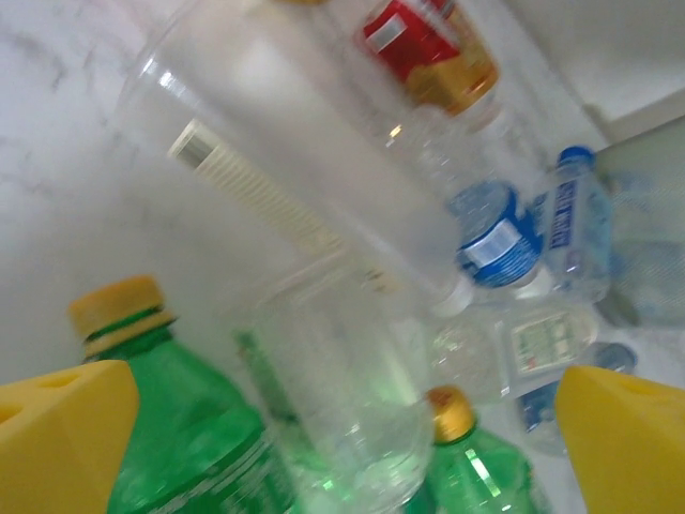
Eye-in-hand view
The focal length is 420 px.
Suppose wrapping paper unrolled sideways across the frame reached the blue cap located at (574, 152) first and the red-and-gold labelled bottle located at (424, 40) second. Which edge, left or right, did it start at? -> right
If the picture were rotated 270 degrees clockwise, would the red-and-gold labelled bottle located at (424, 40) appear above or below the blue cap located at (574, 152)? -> below
